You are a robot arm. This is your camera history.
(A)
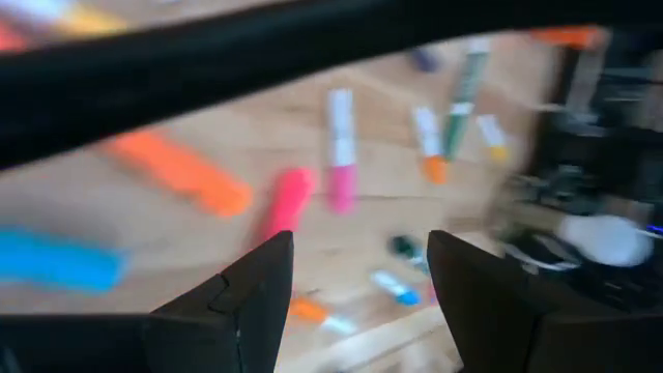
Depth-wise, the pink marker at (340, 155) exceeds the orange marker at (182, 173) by 7.4 centimetres.
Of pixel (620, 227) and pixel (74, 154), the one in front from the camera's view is pixel (74, 154).
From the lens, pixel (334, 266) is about 26.6 centimetres away.
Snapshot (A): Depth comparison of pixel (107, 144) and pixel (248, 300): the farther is pixel (107, 144).
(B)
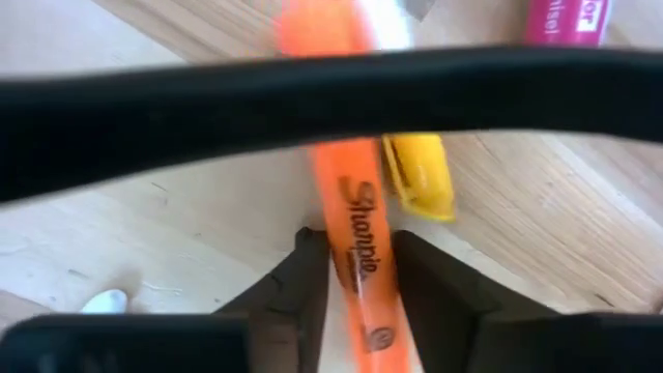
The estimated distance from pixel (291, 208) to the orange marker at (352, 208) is 1.9 centimetres.
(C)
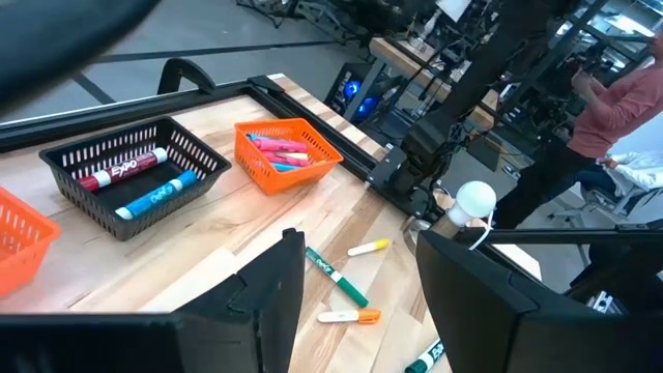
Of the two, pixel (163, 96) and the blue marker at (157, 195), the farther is pixel (163, 96).
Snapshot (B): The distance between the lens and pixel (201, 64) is 8.1 centimetres.
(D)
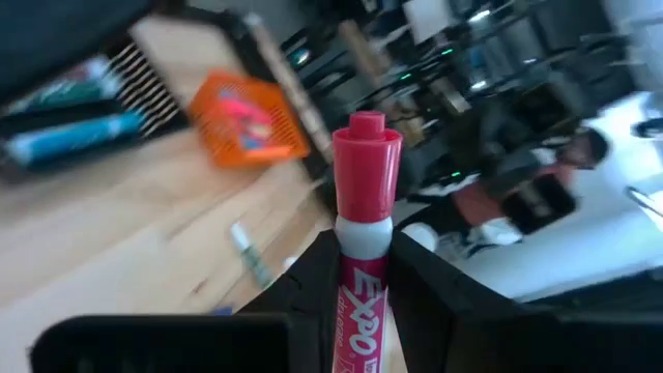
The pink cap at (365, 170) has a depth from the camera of 8.4 centimetres.
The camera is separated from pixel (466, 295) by 6.5 centimetres.
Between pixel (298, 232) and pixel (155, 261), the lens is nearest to pixel (155, 261).
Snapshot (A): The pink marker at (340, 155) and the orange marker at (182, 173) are 10.6 centimetres apart.
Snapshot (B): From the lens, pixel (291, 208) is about 9.6 centimetres away.
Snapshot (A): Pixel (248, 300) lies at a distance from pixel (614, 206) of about 52.8 centimetres.
